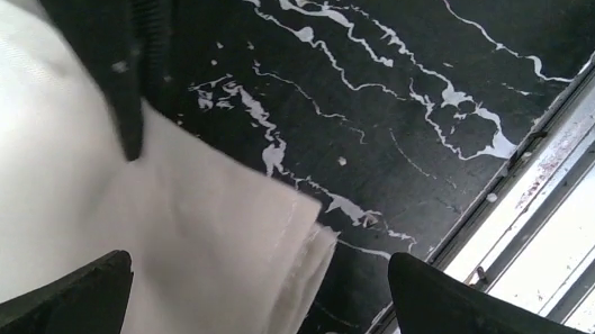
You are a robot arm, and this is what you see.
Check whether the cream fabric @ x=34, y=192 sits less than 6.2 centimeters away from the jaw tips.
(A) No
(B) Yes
A

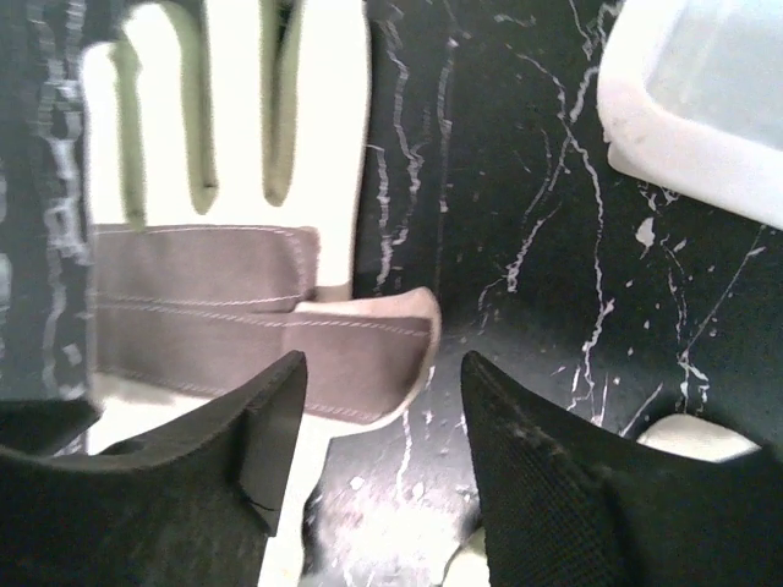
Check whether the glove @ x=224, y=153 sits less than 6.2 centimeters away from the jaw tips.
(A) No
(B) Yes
A

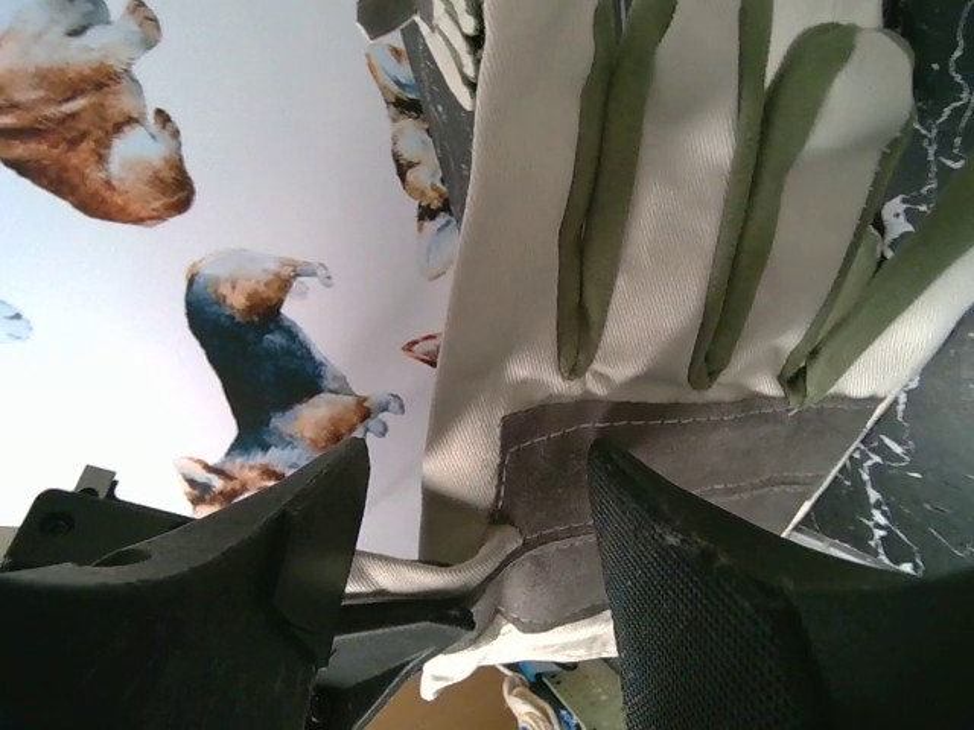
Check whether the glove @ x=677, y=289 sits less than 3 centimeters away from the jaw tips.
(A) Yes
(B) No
B

